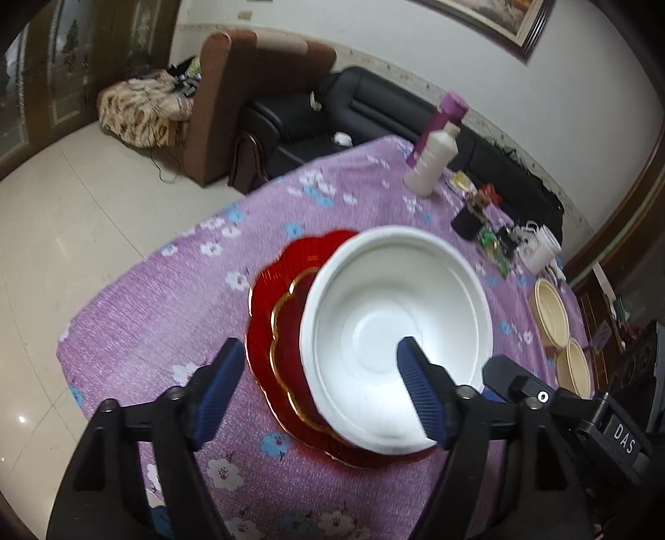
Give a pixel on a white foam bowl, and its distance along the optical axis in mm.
<395, 332>, 187 millimetres

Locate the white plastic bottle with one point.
<432, 166>

